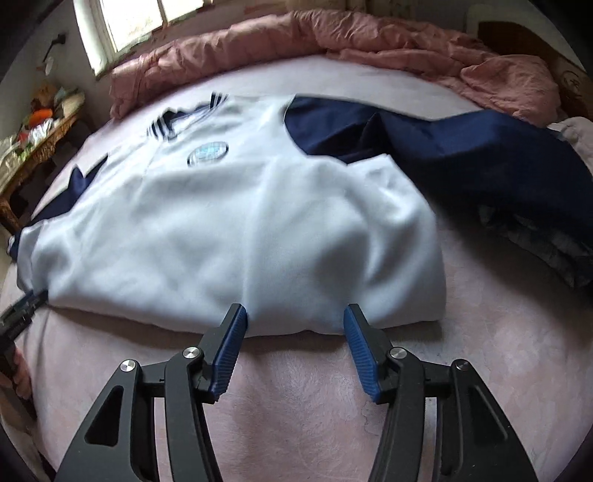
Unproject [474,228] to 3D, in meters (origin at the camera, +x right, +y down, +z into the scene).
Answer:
(0.151, -0.018, 0.147)

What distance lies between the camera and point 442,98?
31.1 cm

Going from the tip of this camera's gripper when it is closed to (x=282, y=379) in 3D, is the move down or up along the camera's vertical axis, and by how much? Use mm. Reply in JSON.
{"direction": "down", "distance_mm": 36}

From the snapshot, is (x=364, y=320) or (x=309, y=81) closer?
(x=364, y=320)

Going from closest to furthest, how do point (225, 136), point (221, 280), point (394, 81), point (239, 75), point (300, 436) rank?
point (300, 436), point (221, 280), point (225, 136), point (394, 81), point (239, 75)

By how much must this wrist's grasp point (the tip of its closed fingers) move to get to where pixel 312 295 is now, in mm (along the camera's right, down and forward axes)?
(8, -13, -12)

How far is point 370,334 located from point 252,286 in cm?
6.7

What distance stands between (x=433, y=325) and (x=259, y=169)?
165 mm

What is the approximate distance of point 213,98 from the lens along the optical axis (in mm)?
371

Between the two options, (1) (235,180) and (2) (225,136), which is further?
(2) (225,136)

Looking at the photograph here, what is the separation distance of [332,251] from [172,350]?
0.398 ft

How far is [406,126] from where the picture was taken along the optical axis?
0.505ft

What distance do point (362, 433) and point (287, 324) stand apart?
77 mm

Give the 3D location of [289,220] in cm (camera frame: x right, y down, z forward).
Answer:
(-0.3, -1.7, 13.4)

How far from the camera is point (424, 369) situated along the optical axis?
0.07 m

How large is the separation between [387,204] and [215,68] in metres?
0.88

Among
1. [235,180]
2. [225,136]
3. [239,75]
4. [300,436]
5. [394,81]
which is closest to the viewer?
[300,436]

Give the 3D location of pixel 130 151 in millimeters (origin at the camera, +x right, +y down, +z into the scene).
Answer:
(-333, -200, 339)

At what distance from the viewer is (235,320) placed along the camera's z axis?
0.10 metres

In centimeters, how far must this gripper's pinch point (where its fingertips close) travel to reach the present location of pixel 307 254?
3.5

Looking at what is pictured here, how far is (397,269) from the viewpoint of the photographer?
113 mm

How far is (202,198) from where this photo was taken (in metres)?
0.17

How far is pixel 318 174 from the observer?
5.64 inches

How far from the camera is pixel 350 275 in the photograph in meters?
0.12

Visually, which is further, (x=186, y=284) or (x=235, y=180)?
(x=235, y=180)

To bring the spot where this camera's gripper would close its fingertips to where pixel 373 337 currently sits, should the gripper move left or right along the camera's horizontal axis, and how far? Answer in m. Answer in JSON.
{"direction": "right", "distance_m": 0.030}

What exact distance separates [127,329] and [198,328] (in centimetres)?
7.3
